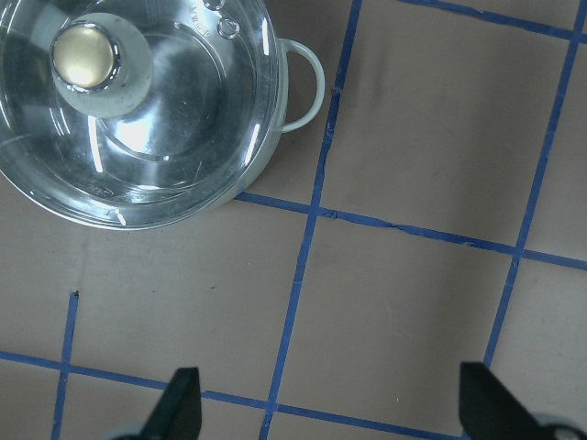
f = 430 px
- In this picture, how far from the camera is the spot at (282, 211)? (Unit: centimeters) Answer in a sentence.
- Looking through the camera, the spot at (282, 211) is about 47.5 centimeters away.
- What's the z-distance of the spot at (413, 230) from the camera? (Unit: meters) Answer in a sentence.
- Along the camera's viewing axis, the spot at (413, 230) is 0.479 meters out.
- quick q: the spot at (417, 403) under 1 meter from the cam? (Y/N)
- Y
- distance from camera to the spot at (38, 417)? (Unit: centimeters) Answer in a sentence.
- The z-distance from the camera to the spot at (38, 417) is 51.0 centimeters.
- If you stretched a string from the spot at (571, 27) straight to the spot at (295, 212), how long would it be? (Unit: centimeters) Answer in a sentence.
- A straight line from the spot at (571, 27) to the spot at (295, 212) would be 35.4 centimeters long.
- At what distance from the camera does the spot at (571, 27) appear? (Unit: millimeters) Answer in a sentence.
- Along the camera's viewing axis, the spot at (571, 27) is 449 millimeters out.
